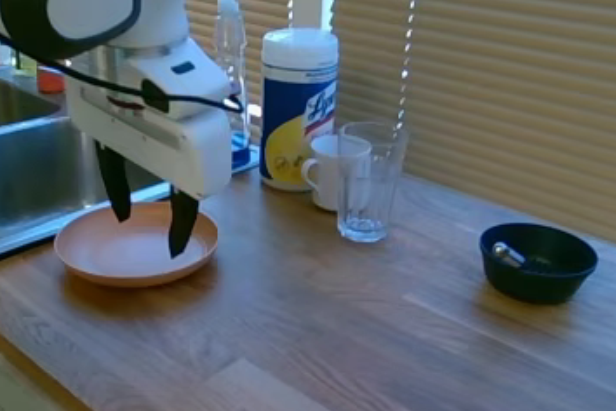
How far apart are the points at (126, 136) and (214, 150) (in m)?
0.107
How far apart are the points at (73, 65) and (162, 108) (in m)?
0.143
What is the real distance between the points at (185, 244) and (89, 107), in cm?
16.1
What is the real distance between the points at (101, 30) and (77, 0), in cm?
2.9
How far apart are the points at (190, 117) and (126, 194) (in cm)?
19.2
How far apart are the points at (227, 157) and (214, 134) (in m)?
0.026
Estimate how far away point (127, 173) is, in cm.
71.0
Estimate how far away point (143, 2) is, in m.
0.506
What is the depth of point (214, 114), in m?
0.574
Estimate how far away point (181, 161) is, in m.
0.594
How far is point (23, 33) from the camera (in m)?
0.464
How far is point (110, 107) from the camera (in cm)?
63.6
